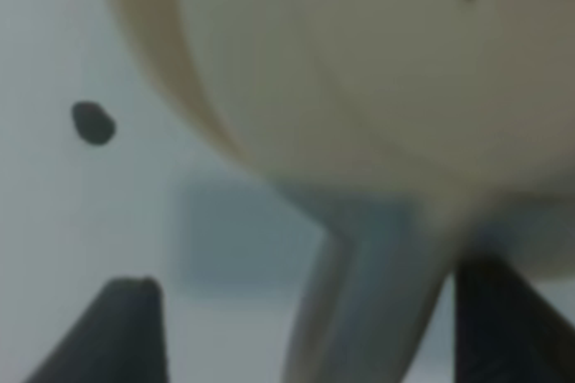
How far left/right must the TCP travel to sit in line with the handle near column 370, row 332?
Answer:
10mm right.
